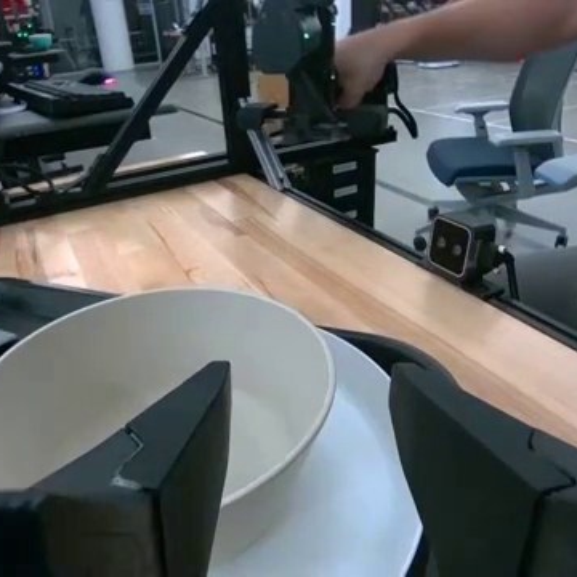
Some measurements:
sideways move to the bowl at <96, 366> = 112 mm left
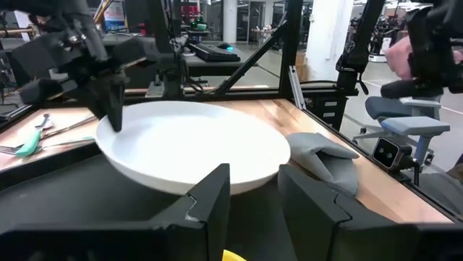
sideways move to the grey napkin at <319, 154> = 138 mm right
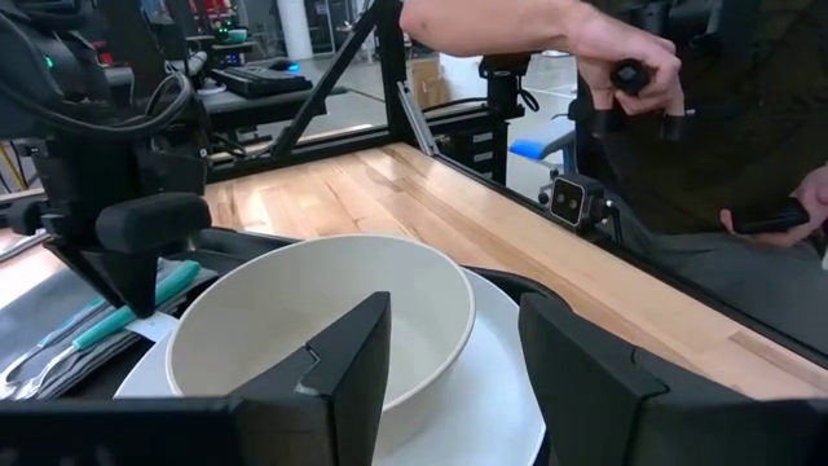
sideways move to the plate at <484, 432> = 28 mm right
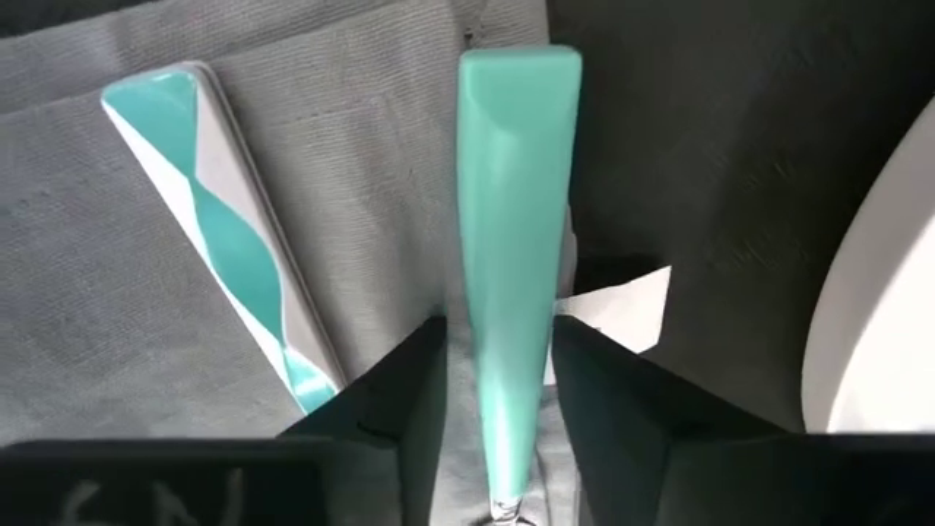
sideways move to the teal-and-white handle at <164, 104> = 58 mm left
